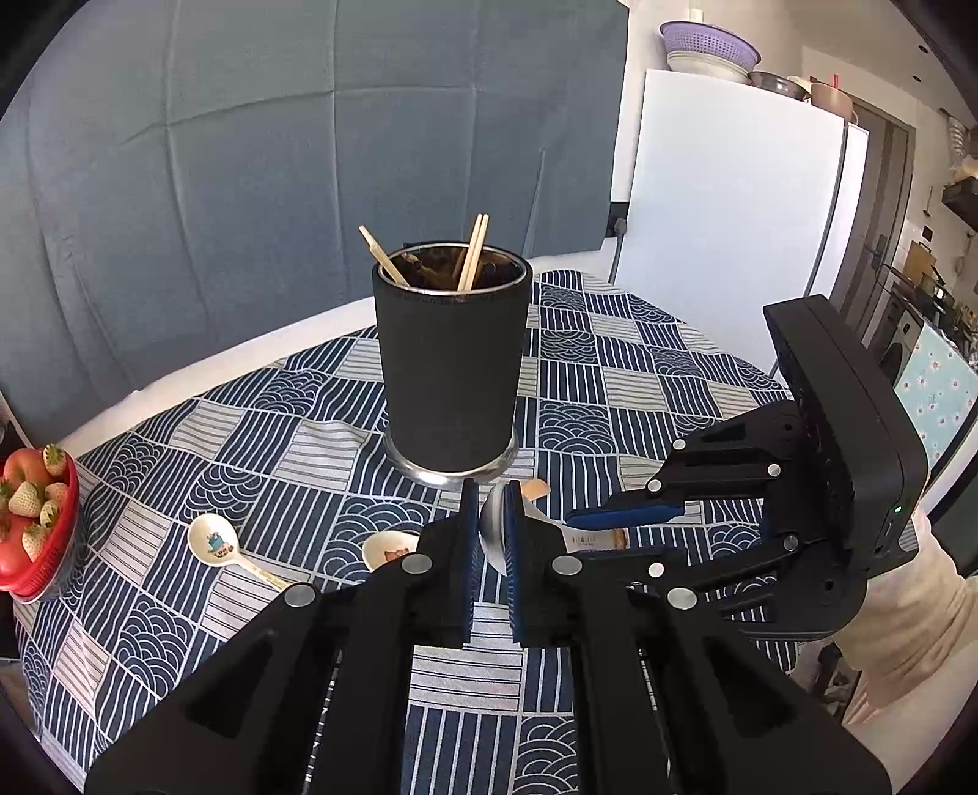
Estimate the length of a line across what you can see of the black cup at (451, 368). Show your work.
Physical span ≈ 9.5 cm
Edge pixels: (383, 373), (520, 363)
Span in the image = √((520 - 383)² + (373 - 363)²) = 137 px
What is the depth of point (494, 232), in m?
0.595
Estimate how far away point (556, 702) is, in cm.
16.8
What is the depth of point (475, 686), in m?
0.176
